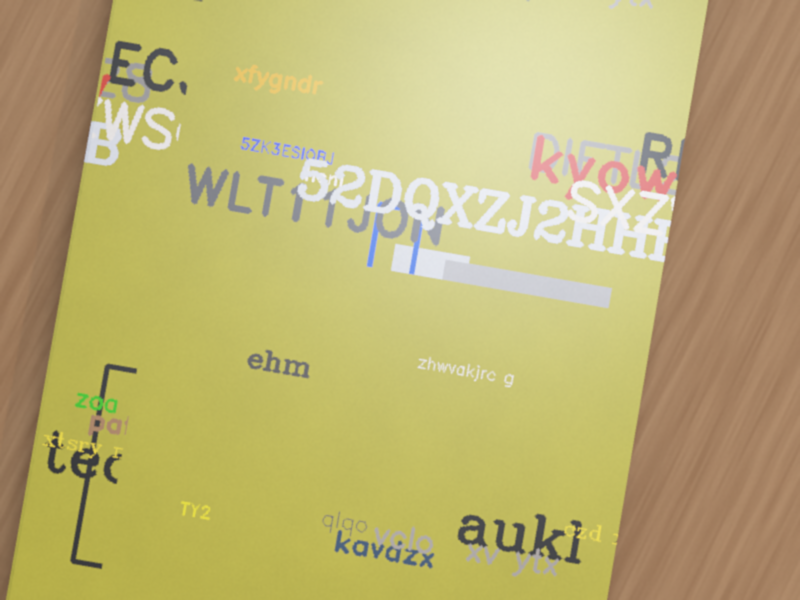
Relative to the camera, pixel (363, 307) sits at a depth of 466 millimeters.
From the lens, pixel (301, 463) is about 465 millimeters away.
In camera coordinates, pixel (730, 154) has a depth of 488 millimeters.
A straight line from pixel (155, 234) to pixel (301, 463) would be 76 millimeters long.
